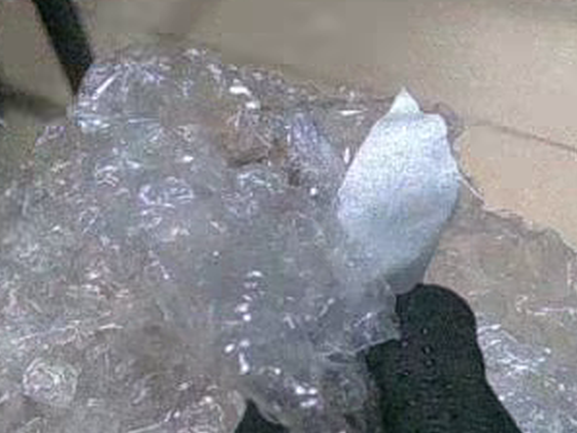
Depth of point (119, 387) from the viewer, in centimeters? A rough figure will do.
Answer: ~11 cm
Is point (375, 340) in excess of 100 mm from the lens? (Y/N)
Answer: N
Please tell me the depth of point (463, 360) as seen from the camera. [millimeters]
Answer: ~71 mm
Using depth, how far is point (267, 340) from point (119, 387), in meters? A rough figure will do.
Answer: ~0.05 m
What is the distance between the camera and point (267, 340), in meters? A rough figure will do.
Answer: ~0.07 m
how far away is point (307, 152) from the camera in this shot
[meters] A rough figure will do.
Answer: ~0.09 m
